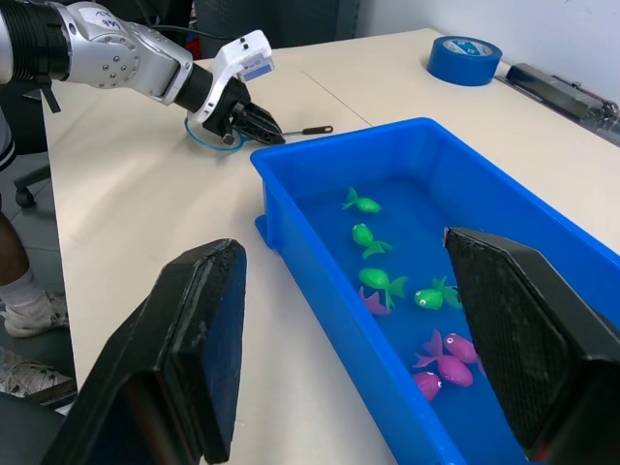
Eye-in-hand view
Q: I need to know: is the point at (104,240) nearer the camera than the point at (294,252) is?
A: no
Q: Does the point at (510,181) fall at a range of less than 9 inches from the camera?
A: no
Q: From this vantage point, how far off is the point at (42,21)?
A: 11.7 inches
